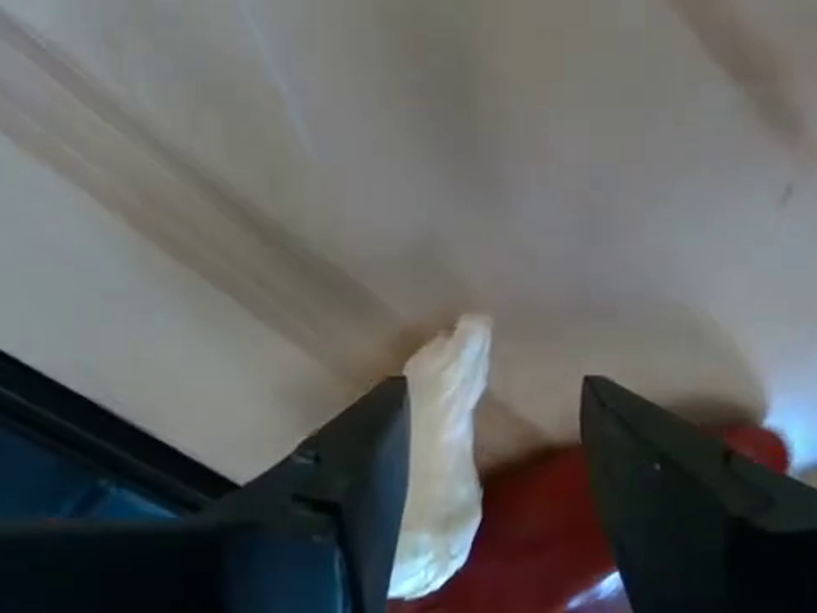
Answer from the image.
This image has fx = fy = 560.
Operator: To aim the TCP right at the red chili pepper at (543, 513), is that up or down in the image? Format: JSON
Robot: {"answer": "down"}
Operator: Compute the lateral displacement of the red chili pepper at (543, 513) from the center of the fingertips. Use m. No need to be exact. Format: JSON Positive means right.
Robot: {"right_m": 0.01}
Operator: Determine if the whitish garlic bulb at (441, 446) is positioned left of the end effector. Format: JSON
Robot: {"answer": true}
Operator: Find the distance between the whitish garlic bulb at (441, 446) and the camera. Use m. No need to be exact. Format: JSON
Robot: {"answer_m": 0.12}
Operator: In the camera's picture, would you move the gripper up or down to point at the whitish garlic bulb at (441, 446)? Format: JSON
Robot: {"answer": "down"}
